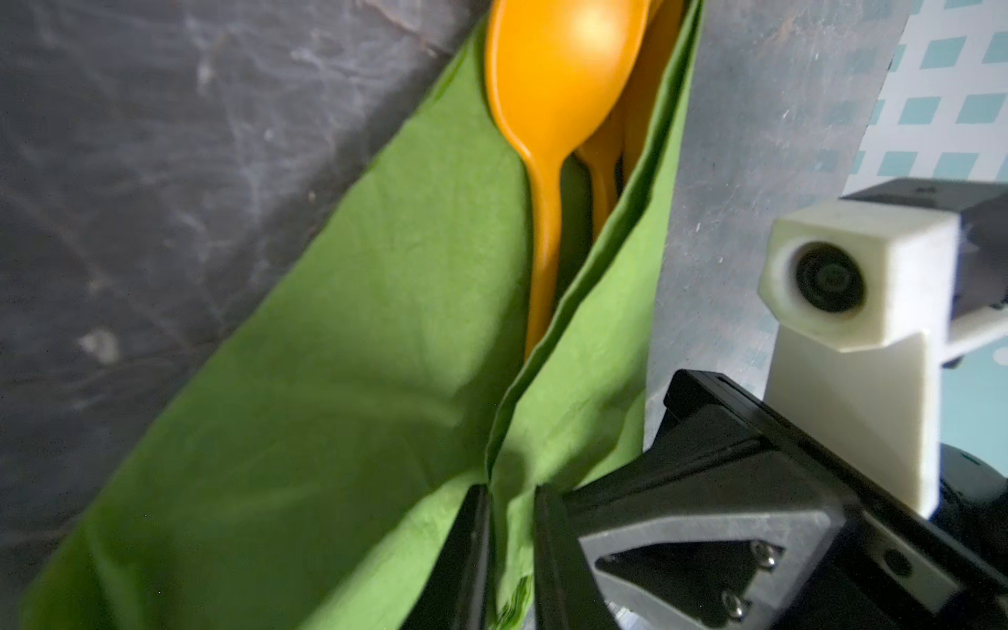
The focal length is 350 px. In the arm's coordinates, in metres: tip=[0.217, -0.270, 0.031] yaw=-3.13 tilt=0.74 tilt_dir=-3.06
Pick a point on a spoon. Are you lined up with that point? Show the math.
Spoon: at (562, 46)
Where the gripper would land if lowered vertically: (471, 472)
Offset right in the image ~ 0.023 m
Offset up in the image ~ 0.101 m
Image right, in the arm's axes = (cos(yaw), sin(yaw)) = (cos(-3.13), sin(-3.13)) = (-1.000, -0.012)
Image up, in the arm's axes = (-sin(yaw), cos(yaw)) = (0.012, -1.000)
Move = offset right * image right + offset up * image up = 0.023 * (-1.000, -0.012) + 0.101 * (0.012, -1.000) = (-0.022, -0.101) m
Goal = tip + move = (0.217, -0.270) + (-0.022, -0.101) = (0.195, -0.371) m
Length of the move = sqrt((-0.022)**2 + (-0.101)**2) = 0.103 m
Lined up (within 0.02 m)? 0.103 >= 0.02, so no
